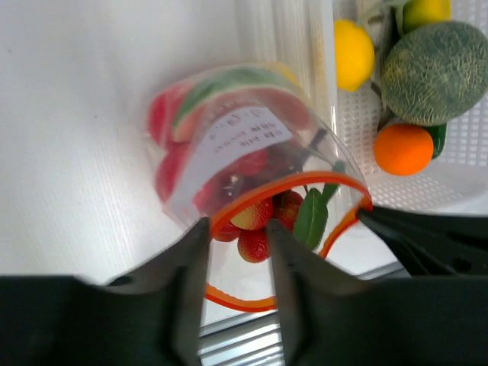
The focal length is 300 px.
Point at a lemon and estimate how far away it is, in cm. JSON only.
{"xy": [354, 49], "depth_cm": 35.9}
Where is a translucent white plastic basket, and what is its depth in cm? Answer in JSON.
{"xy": [454, 178], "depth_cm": 45.1}
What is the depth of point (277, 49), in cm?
40.2
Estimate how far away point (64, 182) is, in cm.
36.9
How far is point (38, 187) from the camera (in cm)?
36.2
